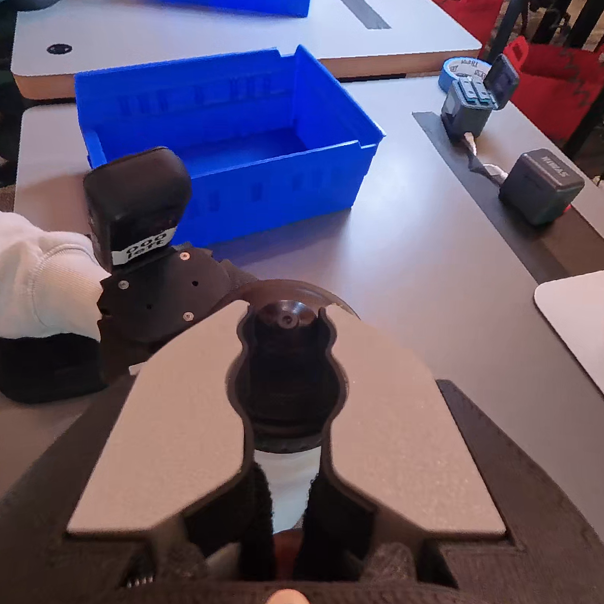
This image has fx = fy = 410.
Query: Estimate the distance between the camera and the spot at x=203, y=325. (Unit: metres)
Result: About 0.111 m
Query: Find out if the spot at x=225, y=16 is farther than 2 m from the camera
Result: No
Query: Estimate depth: the spot at x=602, y=424. (Unit: metres)
Result: About 0.383 m
Query: Check whether the distance from the camera to the spot at x=278, y=54 exceeds 1 m.
Result: No
Query: Tell me how much more distant the spot at x=542, y=107 is than the spot at x=473, y=445. (Unit: metres)
Result: About 1.818 m
Query: What depth would a depth sensor at the camera report for the spot at x=217, y=339? (Unit: metres)
Result: About 0.106 m
Query: Measure how far the spot at x=217, y=339 and the spot at x=542, y=107 are from each other. (Unit: metres)
Result: About 2.241 m
